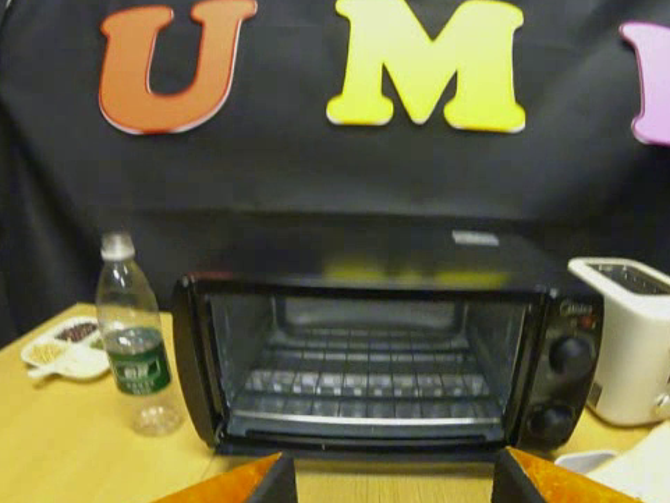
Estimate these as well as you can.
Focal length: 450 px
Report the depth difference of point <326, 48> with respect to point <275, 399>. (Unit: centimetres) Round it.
The front-to-back separation from point <275, 399> back to point <326, 48> is 30 centimeters.
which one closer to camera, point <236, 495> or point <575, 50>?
Between point <575, 50> and point <236, 495>, the nearer to the camera turns out to be point <236, 495>.
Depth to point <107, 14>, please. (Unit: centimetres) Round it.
The camera's distance to point <107, 14> comes out to 67 centimeters.
